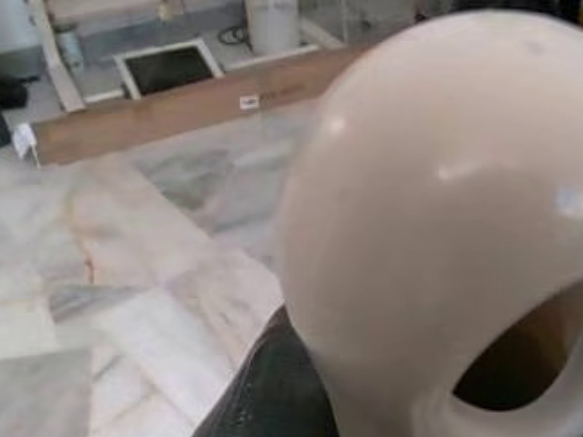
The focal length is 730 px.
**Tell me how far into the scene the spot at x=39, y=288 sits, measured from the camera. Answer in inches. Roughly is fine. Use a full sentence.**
The spot at x=39, y=288 sits 54 in from the camera.

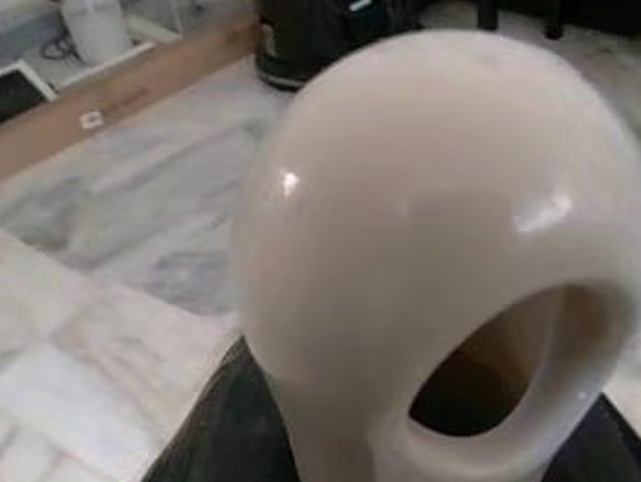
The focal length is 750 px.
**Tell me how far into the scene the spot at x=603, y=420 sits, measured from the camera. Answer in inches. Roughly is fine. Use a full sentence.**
The spot at x=603, y=420 sits 3 in from the camera.

